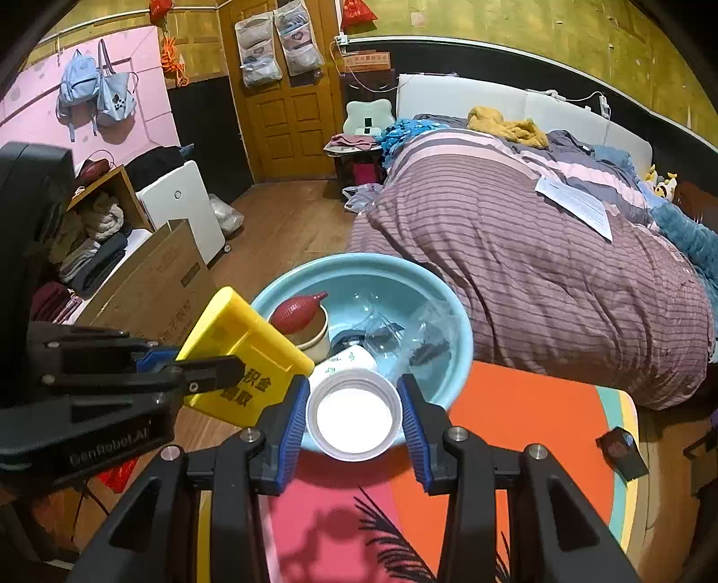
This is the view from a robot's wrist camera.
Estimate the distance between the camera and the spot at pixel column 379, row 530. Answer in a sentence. The estimated depth of the spot at pixel column 379, row 530 from the camera is 9.3 in.
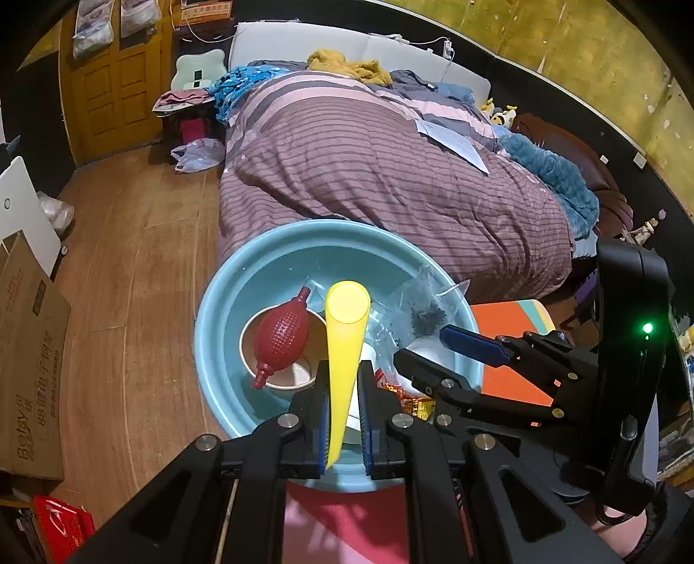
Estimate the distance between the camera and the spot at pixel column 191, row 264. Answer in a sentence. The estimated depth of the spot at pixel column 191, row 264 from the camera is 36.4 in.
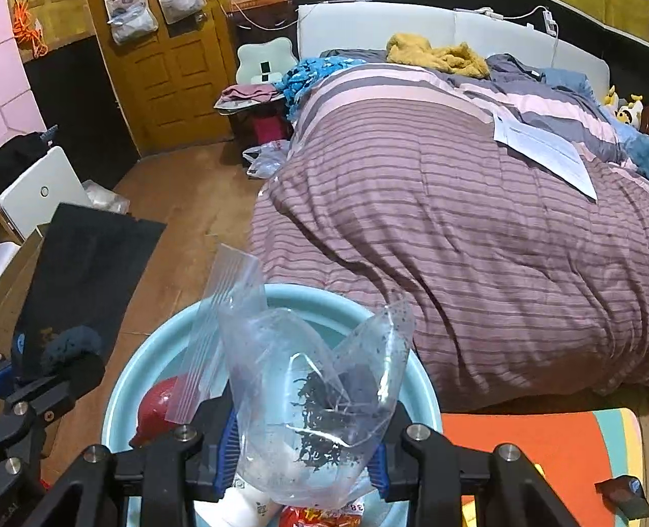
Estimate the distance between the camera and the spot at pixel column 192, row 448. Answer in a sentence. The estimated depth of the spot at pixel column 192, row 448 from the camera is 2.6 in.
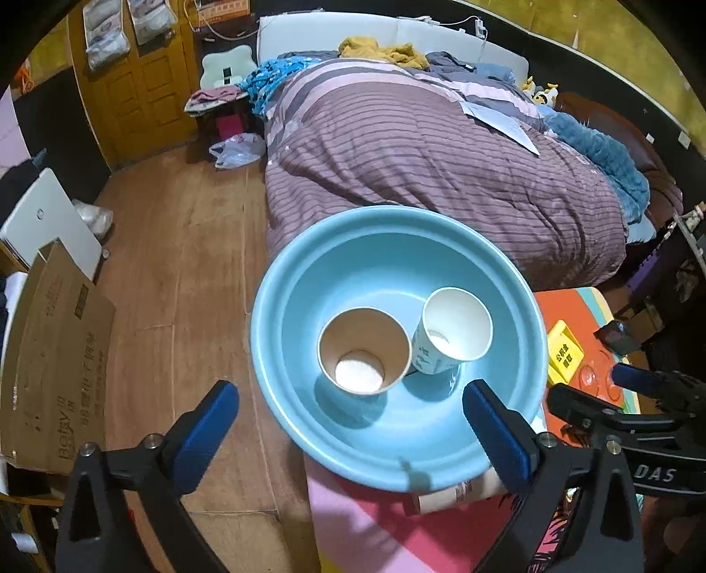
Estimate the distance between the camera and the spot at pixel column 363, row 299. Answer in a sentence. The estimated depth of the spot at pixel column 363, row 299 from the camera is 12.8 in.
